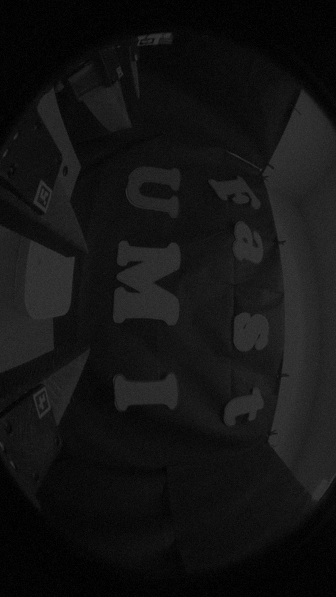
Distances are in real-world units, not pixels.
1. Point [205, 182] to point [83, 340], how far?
roughly 104.6 cm
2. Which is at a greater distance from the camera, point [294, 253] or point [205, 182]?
point [294, 253]
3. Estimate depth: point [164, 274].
roughly 74.8 cm
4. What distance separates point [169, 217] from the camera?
roughly 78.2 cm
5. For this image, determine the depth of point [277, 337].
roughly 82.1 cm
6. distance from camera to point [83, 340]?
roughly 65.7 cm
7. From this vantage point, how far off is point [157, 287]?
roughly 73.8 cm
